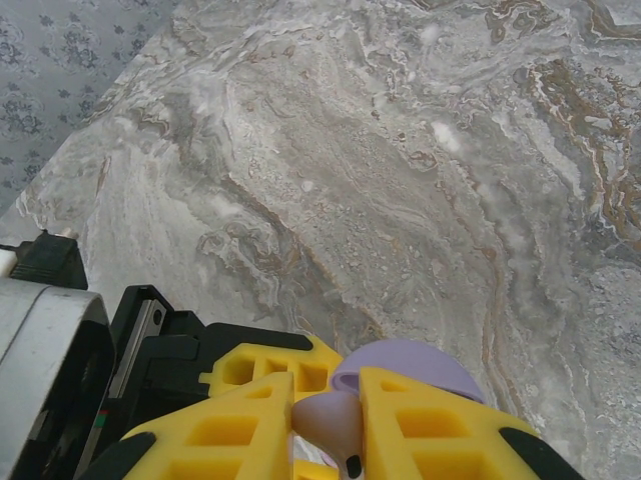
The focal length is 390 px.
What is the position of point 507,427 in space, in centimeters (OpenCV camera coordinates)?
(3.0, 3.0, 6.2)

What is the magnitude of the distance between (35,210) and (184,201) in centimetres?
23.1

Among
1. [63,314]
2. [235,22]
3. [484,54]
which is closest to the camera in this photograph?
[63,314]

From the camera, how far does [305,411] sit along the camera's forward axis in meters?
0.088

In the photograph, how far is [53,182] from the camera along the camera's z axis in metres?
0.471

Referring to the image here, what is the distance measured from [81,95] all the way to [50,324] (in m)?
0.585

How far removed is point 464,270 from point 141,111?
1.334ft

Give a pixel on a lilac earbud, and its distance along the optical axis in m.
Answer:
(326, 429), 0.085 m

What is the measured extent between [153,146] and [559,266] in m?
0.395

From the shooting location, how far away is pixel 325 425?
0.085m

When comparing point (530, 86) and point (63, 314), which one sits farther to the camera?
point (530, 86)

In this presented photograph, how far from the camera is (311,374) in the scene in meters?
0.137

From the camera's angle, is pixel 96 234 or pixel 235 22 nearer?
pixel 96 234

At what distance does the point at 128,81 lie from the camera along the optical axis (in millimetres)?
495

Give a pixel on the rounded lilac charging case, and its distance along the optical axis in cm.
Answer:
(416,358), 12.0 cm

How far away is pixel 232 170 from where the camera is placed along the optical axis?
364 mm

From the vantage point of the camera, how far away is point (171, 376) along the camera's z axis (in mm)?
126

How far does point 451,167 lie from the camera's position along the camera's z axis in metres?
0.283

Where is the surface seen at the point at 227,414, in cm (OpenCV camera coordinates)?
(-1.7, 3.2, 7.1)
